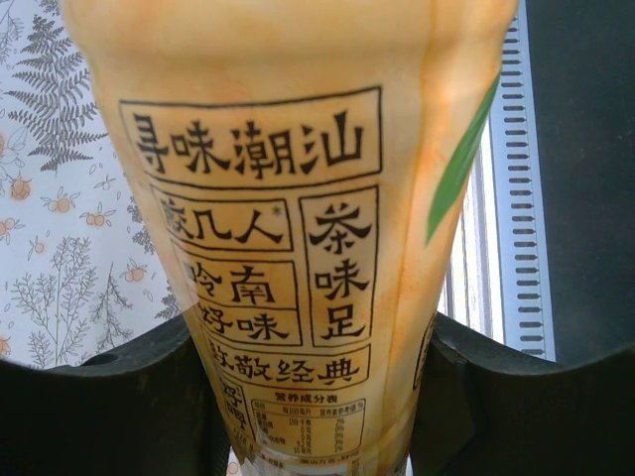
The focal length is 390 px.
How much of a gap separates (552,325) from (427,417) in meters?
0.286

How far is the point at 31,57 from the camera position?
367 millimetres

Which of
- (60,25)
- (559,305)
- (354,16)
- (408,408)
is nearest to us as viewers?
(354,16)

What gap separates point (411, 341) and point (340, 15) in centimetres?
5.9

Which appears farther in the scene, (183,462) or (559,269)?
(559,269)

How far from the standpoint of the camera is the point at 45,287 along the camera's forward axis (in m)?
0.337

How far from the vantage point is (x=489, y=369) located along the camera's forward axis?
6.6 cm

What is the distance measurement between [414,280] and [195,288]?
3.8 centimetres

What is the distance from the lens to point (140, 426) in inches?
2.56

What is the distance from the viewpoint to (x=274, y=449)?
0.270 ft

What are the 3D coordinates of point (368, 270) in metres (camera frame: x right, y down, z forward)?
(0.009, 0.005, 0.061)

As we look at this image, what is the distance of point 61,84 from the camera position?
362 millimetres

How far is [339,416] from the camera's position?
74 millimetres

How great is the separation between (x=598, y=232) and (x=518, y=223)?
0.068 m

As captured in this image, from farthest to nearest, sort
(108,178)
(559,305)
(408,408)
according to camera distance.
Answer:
(108,178), (559,305), (408,408)

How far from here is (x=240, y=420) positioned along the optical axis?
86 mm

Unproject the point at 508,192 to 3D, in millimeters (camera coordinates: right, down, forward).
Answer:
(169, -40, 335)

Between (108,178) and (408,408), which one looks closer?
(408,408)

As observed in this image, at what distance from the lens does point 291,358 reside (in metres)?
0.069

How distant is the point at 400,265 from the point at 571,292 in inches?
13.04

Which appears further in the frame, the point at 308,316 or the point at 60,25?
the point at 60,25

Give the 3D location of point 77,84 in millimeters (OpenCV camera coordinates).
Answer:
(-222, -145, 362)

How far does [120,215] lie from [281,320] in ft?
1.072
